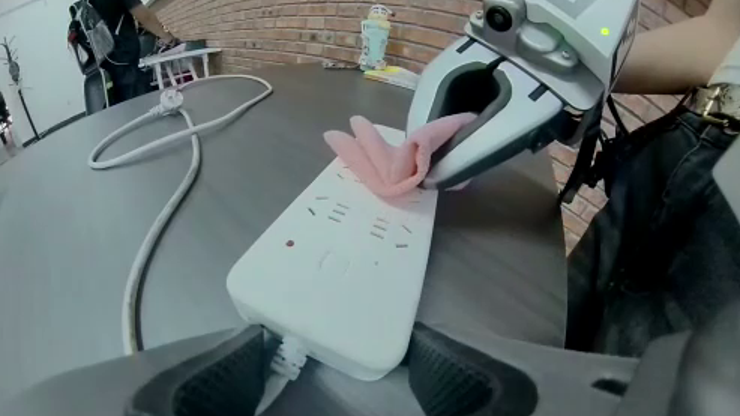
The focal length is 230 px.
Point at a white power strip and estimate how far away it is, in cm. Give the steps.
Pixel: (333, 274)
Edge pixels: (258, 238), (419, 292)
Apparent size = sqrt((419 - 258)^2 + (292 - 238)^2) = 170 px
Physical size: about 8.3 cm
Depth = focal length * physical size / apparent size = 230 * 8.3 / 170 = 11.2 cm
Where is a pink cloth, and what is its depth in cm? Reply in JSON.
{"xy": [388, 170], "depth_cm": 14.6}
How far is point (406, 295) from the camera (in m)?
0.098
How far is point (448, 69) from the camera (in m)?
0.137
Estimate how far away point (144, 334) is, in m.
0.093
